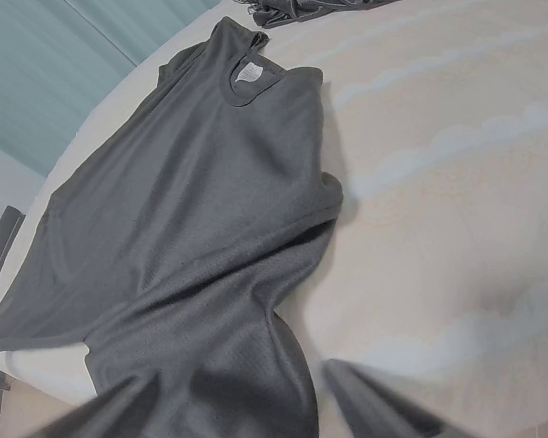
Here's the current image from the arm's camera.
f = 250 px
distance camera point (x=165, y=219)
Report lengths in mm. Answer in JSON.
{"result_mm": 168}

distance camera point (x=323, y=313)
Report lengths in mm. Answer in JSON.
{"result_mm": 92}

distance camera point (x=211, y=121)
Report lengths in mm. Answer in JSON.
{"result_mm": 216}

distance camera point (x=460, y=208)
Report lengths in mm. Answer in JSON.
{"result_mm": 89}

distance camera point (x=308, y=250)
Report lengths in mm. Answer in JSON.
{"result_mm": 103}

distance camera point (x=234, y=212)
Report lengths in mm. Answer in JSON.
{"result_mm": 137}

